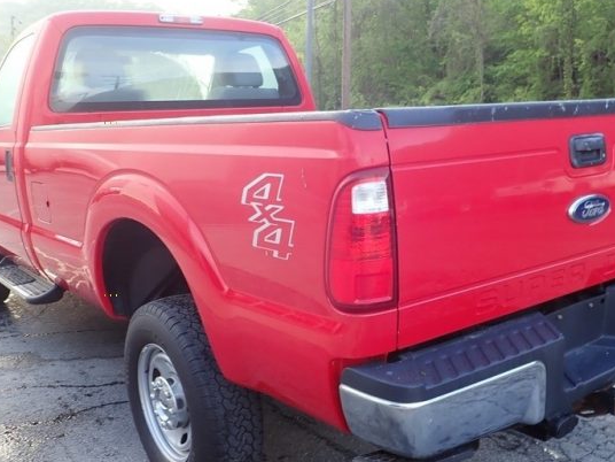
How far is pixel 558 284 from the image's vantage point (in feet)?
8.01

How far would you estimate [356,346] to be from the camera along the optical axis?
1.94 metres

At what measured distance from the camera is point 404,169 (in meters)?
1.94

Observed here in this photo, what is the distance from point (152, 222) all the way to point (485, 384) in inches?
52.6

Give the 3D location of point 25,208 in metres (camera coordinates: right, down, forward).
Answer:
(-1.55, -0.12, 3.96)

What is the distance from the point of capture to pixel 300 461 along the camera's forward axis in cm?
306

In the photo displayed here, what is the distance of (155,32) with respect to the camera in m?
4.38

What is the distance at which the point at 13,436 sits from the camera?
339 centimetres

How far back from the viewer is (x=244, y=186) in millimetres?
2199

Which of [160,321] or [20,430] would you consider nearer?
[160,321]

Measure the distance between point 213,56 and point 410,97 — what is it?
45133 mm

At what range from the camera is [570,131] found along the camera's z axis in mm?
2375

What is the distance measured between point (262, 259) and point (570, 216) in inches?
42.6

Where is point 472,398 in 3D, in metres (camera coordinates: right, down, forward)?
(0.47, 0.47, 1.98)

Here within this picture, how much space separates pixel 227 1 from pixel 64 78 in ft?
195

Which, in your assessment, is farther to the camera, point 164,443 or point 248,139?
point 164,443

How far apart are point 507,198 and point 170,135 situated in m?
1.21

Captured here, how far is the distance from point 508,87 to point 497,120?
1670 inches

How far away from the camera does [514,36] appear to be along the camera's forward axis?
4172 centimetres

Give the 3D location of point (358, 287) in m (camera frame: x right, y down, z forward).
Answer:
(0.14, 0.15, 1.92)

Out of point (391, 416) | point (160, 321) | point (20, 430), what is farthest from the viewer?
point (20, 430)

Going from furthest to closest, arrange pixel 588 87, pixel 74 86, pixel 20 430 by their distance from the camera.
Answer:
1. pixel 588 87
2. pixel 74 86
3. pixel 20 430

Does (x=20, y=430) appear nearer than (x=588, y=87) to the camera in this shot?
Yes
